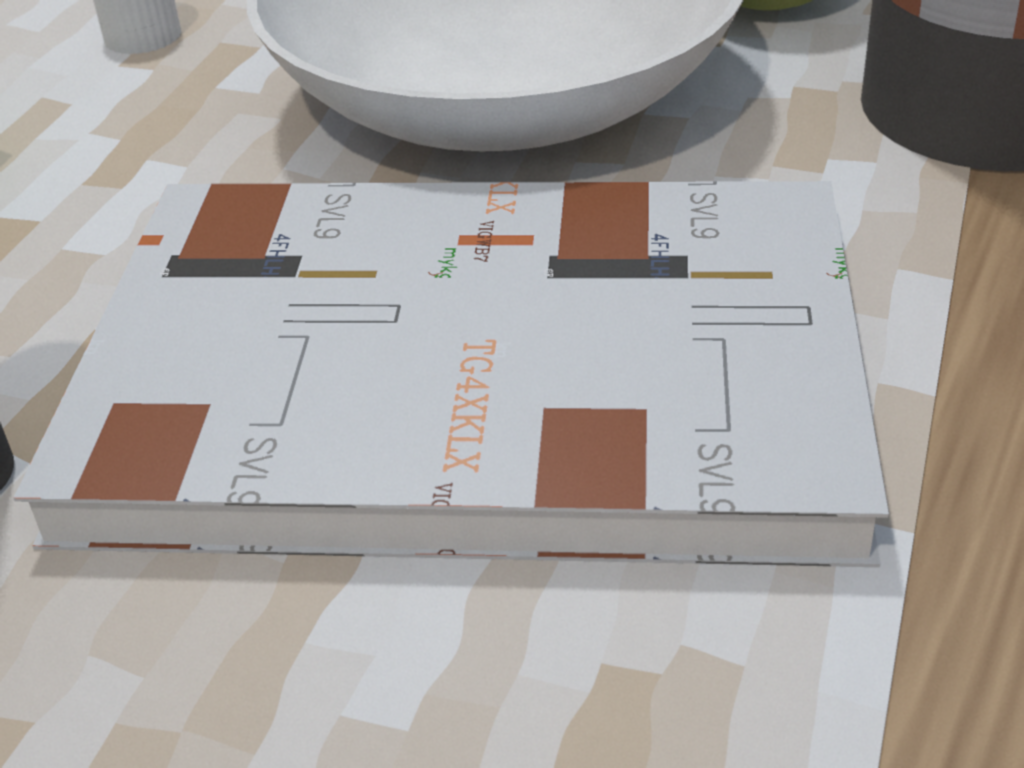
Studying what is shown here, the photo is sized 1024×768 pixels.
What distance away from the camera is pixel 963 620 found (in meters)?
0.275

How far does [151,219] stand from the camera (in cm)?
37.0

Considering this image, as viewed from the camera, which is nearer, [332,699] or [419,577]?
[332,699]

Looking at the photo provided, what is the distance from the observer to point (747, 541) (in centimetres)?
28.5

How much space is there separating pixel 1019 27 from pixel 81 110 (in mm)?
281

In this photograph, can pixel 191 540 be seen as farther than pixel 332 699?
Yes

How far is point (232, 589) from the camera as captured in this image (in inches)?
11.42

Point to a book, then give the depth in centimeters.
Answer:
(474, 378), 31.3 centimeters

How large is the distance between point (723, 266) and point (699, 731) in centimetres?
12.5

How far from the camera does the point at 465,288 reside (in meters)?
0.339

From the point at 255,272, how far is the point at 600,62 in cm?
15.3

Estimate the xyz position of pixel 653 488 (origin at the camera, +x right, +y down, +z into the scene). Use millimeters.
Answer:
(28, 21, 284)

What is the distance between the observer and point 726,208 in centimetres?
36.0

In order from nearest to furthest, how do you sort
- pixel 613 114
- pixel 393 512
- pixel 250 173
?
1. pixel 393 512
2. pixel 613 114
3. pixel 250 173

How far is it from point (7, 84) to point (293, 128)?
0.350 feet

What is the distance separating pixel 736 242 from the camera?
0.348 metres

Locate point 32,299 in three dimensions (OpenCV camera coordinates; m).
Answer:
(-0.126, -0.022, 0.372)

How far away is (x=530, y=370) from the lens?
12.38 inches
